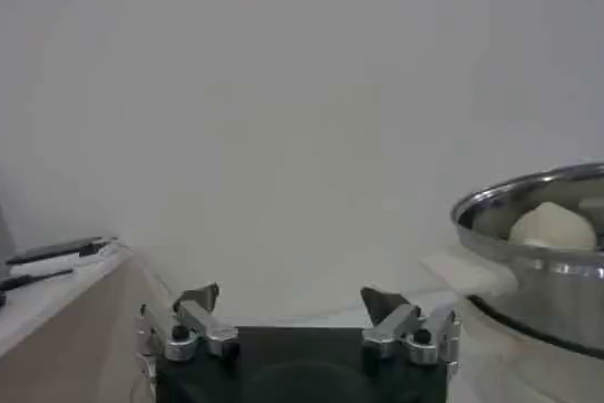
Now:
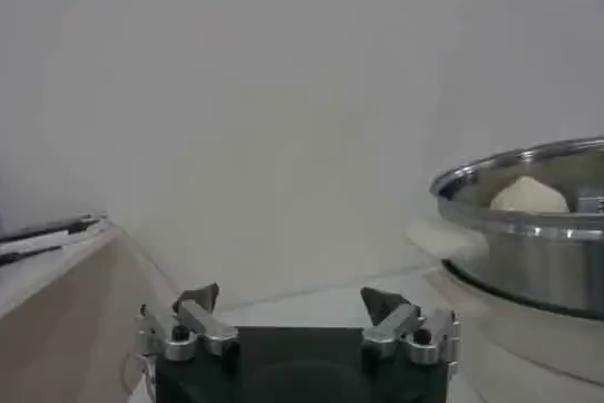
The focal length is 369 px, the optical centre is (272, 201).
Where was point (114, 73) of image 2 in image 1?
[126, 95]
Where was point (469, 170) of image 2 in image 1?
[490, 194]
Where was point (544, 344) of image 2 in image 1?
[579, 387]
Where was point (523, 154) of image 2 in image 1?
[545, 178]
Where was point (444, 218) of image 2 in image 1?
[466, 249]
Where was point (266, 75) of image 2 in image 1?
[278, 96]
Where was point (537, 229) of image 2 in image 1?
[565, 266]
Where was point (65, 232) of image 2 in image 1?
[76, 255]
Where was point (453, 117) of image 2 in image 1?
[467, 136]
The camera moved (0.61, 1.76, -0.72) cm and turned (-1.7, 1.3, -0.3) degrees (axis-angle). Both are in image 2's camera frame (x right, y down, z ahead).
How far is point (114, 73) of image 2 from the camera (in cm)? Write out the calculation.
In image 1: (126, 95)
Lens distortion: small
With the camera's turn undone = (126, 95) rotated by (1.7, -1.3, 0.3) degrees = (115, 81)
Parallax in y = 81 - 73 = 8 px, too small to triangulate
Depth ≈ 64.4 cm
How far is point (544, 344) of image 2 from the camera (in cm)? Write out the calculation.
In image 1: (579, 387)
Lens distortion: small
With the camera's turn undone = (579, 387) rotated by (1.7, -1.3, 0.3) degrees = (560, 372)
Parallax in y = 372 - 344 = 28 px
Pixels from centre = 372 - 201 = 171 px
Depth = (focal length × move down - pixels from centre × move ahead) / parallax = (369 × 1.76 - 171 × (-0.72)) / 28 = (649.44 - (-123.12)) / 28 = 772.56 / 28 = 27.6 cm
